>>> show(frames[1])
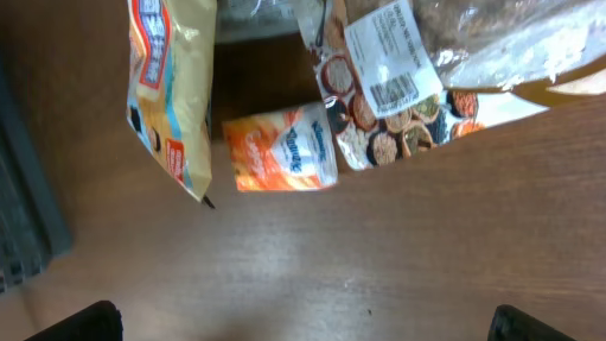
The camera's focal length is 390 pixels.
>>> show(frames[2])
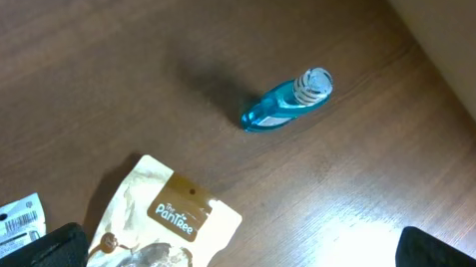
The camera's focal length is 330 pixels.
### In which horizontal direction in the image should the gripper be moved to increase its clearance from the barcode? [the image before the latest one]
Left

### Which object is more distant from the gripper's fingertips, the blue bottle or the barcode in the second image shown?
The barcode

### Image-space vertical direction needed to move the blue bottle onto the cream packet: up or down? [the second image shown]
Down

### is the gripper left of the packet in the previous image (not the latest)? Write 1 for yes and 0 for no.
0

